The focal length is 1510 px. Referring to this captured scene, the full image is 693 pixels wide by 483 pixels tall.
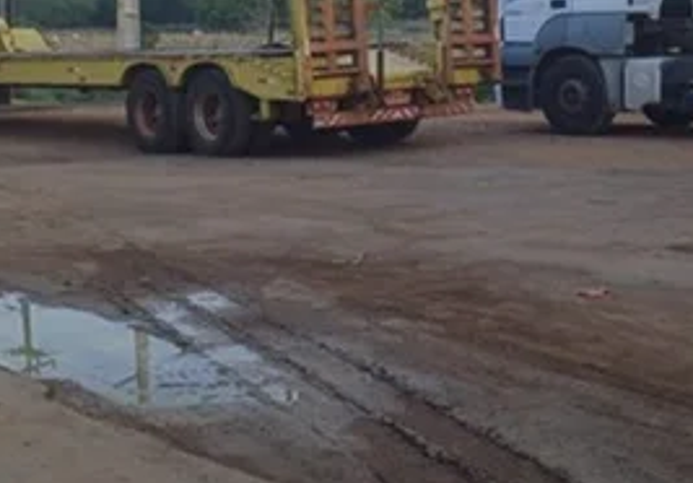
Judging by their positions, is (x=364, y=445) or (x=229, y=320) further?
(x=229, y=320)

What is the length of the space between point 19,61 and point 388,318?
1255 centimetres

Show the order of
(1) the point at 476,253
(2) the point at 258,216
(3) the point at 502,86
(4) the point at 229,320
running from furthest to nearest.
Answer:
1. (3) the point at 502,86
2. (2) the point at 258,216
3. (1) the point at 476,253
4. (4) the point at 229,320

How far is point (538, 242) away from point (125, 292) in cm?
307

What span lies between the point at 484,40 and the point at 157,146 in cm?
411

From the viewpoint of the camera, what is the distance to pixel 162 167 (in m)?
16.4

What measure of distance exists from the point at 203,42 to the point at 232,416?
1348cm

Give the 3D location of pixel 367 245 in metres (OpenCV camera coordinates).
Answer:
(0.15, 0.03, 10.74)

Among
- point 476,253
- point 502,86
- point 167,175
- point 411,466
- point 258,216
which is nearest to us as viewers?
point 411,466

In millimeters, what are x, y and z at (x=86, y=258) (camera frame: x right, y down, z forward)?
(-1772, 111, 10398)

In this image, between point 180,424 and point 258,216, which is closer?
point 180,424

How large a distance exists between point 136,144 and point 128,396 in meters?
12.3

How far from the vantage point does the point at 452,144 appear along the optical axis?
18.9 m

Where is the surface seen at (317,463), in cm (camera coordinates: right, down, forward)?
(-11, 83, 572)

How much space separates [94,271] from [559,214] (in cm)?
402

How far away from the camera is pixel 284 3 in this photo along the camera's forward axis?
55.9 feet

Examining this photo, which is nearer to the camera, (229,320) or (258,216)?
(229,320)

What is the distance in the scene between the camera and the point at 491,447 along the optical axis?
5838 millimetres

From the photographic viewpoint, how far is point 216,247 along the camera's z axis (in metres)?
10.7

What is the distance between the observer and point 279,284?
9.31m

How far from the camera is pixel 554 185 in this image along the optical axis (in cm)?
1406

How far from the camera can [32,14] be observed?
2592 inches

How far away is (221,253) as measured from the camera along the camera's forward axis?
10.5 meters
